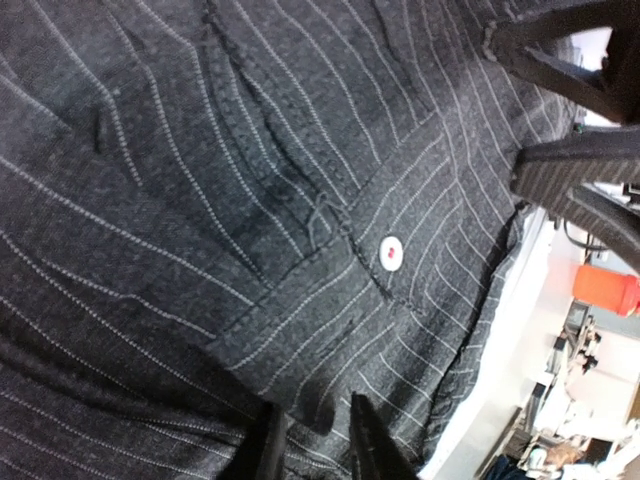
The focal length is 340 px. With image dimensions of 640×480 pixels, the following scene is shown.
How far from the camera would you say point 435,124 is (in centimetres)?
12.0

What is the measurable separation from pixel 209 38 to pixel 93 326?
0.221ft

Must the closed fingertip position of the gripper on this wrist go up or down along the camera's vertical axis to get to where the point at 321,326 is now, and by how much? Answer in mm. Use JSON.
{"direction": "up", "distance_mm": 26}

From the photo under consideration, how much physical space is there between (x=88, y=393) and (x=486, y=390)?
1.013 feet

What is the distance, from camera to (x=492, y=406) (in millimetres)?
301

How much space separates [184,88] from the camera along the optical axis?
0.06 meters

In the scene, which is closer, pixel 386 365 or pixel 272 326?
pixel 272 326

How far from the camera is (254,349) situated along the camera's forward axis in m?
0.08

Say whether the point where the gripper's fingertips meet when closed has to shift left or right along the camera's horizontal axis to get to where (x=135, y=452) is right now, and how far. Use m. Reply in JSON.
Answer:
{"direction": "left", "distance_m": 0.049}

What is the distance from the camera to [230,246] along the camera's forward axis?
0.08 metres

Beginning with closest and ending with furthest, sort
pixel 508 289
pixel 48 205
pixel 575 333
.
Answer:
1. pixel 48 205
2. pixel 508 289
3. pixel 575 333

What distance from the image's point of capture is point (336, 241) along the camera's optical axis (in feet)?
0.31

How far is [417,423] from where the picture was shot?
132 millimetres

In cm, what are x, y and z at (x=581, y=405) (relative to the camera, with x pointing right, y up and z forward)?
(70.0, -44.9, 63.4)

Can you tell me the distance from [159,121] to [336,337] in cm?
7.6

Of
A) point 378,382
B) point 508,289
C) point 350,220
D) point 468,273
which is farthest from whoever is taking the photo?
point 508,289

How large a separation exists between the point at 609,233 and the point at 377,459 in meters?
0.08

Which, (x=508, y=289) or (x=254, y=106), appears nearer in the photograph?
(x=254, y=106)

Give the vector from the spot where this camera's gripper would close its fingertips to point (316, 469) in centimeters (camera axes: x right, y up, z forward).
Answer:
(0.0, -3.2, 0.9)

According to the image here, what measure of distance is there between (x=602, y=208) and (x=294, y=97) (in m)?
0.09

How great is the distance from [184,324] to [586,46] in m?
0.59

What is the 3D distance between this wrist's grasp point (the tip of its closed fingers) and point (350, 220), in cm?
5.7

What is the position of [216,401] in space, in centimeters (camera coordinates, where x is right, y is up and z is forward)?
(-2.8, -4.6, 8.4)

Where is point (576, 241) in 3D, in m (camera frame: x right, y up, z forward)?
(0.400, -0.009, 0.420)

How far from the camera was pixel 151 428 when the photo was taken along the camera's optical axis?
7.2 centimetres

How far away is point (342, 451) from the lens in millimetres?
63

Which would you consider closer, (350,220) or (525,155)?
(525,155)
